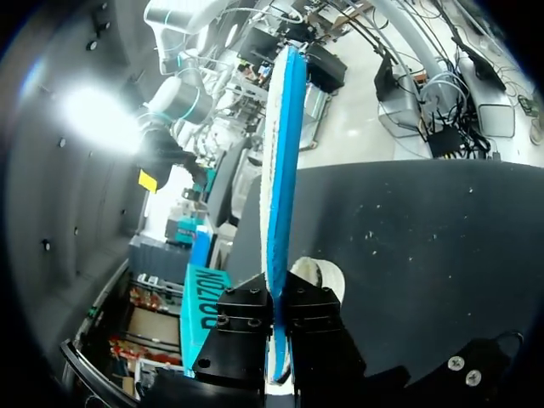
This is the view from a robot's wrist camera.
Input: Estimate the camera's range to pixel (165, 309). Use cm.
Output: Around 285 centimeters.
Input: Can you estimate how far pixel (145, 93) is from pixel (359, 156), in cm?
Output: Roughly 131 centimeters in a straight line.
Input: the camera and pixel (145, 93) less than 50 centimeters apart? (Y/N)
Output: Y.
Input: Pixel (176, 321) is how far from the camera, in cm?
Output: The camera is 284 centimeters from pixel (176, 321).
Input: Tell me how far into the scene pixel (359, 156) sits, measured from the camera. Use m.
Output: Looks like 1.20 meters.
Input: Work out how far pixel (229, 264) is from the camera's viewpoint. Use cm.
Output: About 65 centimeters from the camera.
